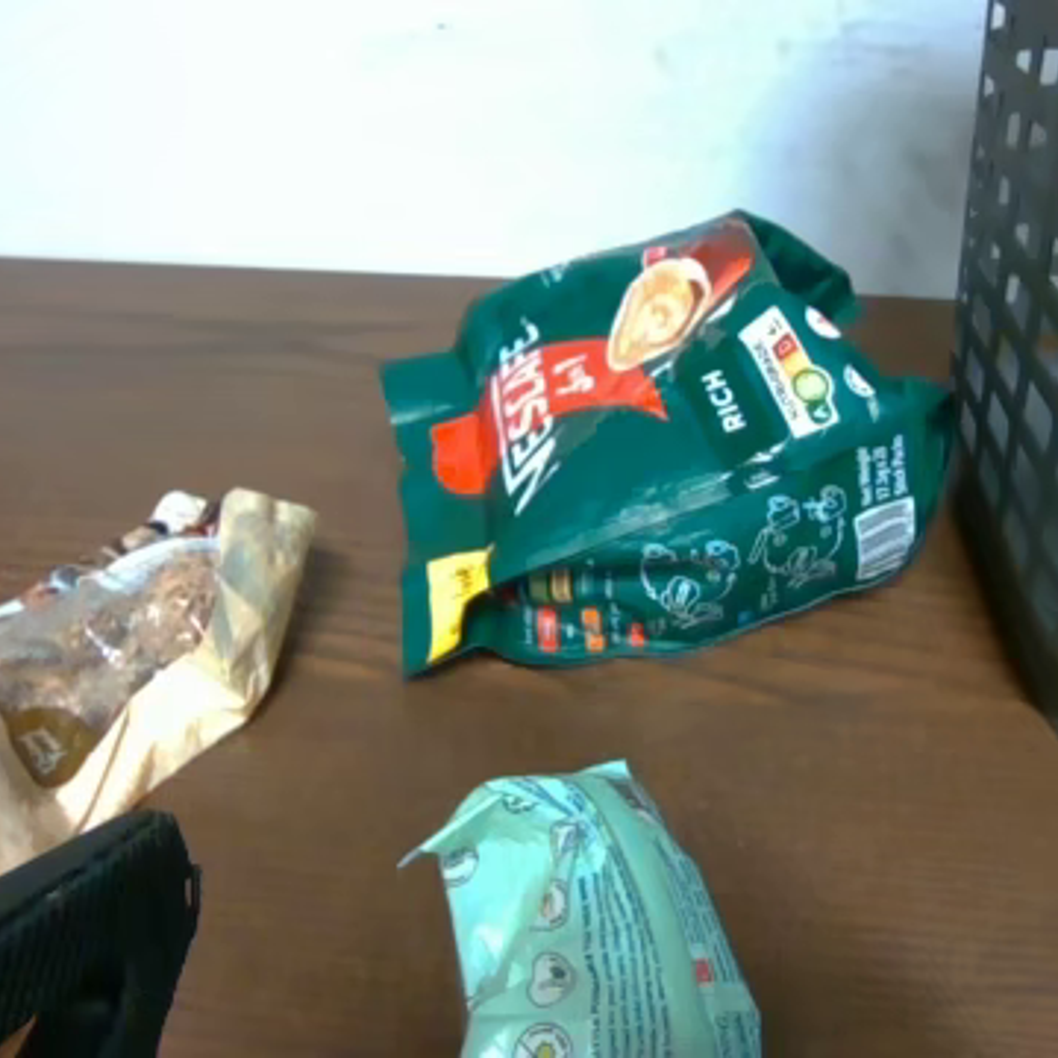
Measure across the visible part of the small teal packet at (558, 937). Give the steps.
True size ≈ 5.9 cm
Endpoints: (464, 964), (707, 895)
Size in the image = √((707 − 464)² + (964 − 895)²) = 253 px
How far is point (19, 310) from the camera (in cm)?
56.0
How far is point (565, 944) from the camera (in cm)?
20.7
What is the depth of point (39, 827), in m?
0.25
